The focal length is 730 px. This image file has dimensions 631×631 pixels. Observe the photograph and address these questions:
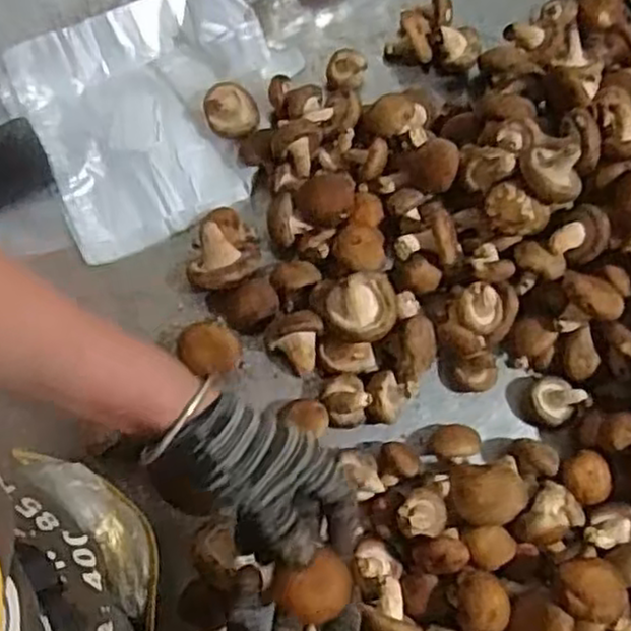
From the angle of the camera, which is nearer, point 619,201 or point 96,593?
point 96,593

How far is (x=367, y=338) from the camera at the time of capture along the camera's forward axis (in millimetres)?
577

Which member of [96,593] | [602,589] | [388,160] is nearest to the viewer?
[96,593]

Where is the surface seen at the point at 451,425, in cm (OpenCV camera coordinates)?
(11.1, 9.0, 59.3)

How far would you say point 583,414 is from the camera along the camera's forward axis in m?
0.592

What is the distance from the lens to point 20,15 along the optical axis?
621 mm

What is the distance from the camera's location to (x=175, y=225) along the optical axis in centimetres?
65.2

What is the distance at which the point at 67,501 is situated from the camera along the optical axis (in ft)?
1.395

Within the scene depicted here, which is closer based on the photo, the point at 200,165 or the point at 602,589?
the point at 602,589

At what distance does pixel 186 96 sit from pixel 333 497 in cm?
41.5

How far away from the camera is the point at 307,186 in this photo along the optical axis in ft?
2.028

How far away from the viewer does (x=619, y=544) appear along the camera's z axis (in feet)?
1.770

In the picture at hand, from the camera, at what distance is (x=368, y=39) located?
718mm

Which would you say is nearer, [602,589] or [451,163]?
[602,589]

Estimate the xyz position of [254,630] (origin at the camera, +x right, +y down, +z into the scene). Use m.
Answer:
(-0.038, 0.196, 0.441)

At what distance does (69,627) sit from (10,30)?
0.508 meters

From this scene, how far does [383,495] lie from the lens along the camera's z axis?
0.564 meters

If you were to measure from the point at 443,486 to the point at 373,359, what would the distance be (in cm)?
11.6

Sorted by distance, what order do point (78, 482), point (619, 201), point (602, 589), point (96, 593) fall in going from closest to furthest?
1. point (96, 593)
2. point (78, 482)
3. point (602, 589)
4. point (619, 201)

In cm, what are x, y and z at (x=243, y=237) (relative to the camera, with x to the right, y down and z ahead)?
(-6.3, -6.7, 63.3)

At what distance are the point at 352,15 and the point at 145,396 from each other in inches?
19.34

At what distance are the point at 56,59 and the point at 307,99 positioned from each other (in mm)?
233

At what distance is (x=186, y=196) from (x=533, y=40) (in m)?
0.349
